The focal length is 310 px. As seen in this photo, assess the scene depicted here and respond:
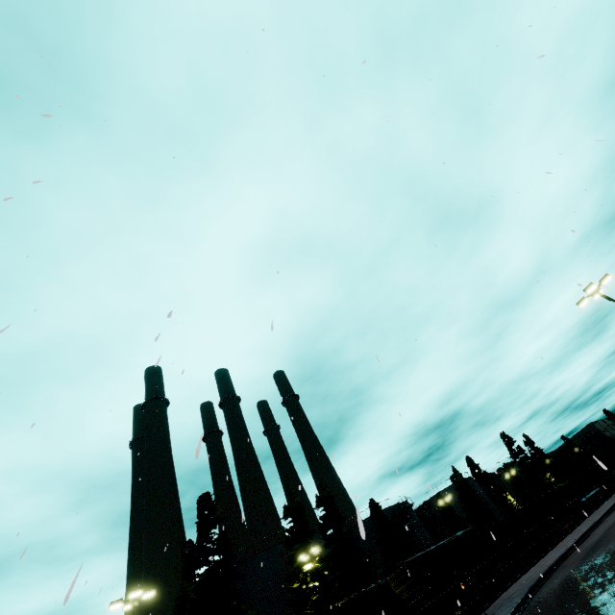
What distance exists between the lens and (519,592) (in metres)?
22.1

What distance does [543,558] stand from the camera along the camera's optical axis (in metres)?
30.7

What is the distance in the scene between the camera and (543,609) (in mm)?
15898

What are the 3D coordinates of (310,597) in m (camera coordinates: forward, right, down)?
(29.03, 0.32, 27.35)

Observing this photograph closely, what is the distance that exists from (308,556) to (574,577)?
2218 cm

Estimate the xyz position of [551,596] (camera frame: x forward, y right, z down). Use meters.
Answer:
(17.36, 13.75, 16.30)

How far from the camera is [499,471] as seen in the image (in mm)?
73125

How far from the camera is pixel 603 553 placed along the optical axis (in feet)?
60.5

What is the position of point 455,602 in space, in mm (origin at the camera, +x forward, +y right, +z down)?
(24922, 12033, 23948)

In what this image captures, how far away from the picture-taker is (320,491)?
39562 millimetres

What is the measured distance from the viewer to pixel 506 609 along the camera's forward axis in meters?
19.5

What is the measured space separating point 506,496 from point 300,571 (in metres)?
46.3

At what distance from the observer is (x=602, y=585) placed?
13523 millimetres

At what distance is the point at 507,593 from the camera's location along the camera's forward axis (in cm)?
2464

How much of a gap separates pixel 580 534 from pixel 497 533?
7348mm
